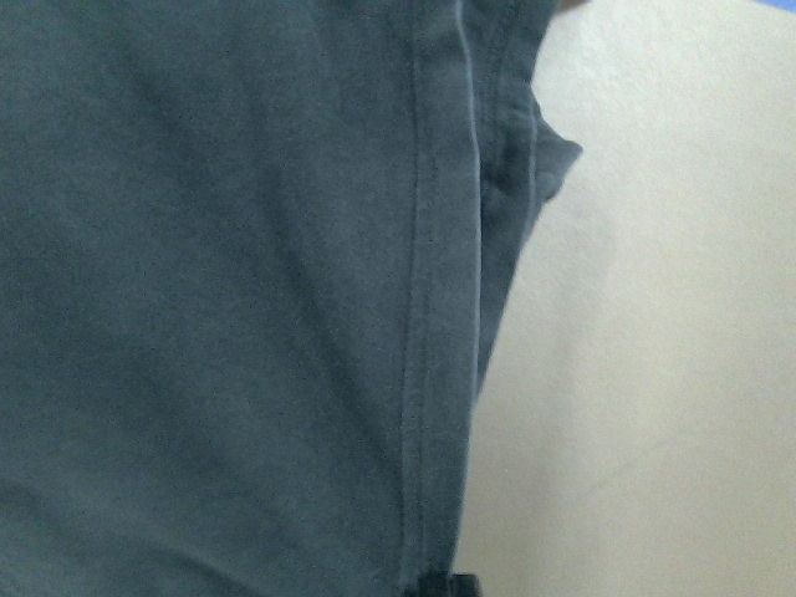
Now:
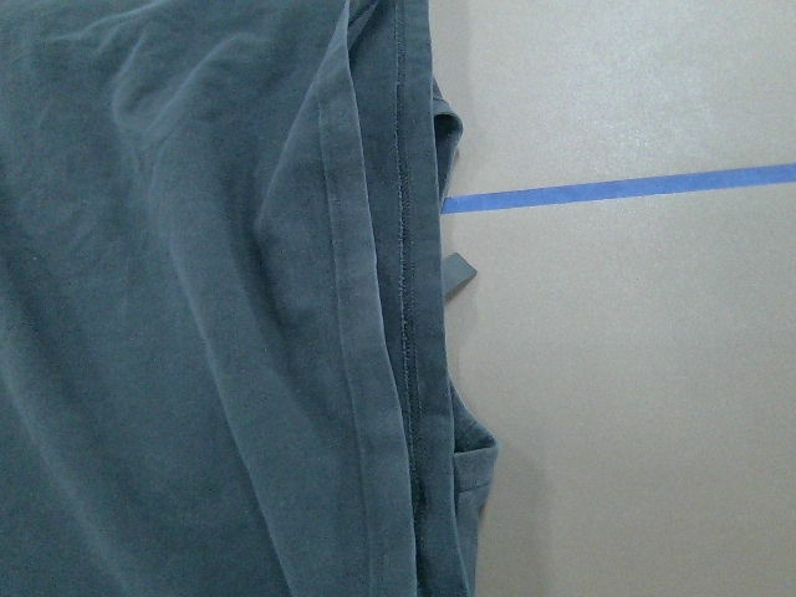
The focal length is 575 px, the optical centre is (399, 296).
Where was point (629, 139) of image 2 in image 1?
out of view
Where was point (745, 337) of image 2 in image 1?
out of view
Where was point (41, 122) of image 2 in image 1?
out of view
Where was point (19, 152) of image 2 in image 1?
out of view
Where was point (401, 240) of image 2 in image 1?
out of view
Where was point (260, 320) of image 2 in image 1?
out of view
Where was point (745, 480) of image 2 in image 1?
out of view
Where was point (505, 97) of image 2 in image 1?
out of view
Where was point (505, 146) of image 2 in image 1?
out of view
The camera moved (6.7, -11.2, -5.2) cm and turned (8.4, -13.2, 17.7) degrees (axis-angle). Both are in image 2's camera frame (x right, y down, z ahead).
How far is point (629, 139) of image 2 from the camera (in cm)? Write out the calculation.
Same point in image 1: out of view, so can't triangulate
Estimated depth ≈ 30.5 cm
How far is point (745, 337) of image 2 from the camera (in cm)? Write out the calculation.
Same point in image 1: out of view, so can't triangulate
Estimated depth ≈ 26.3 cm
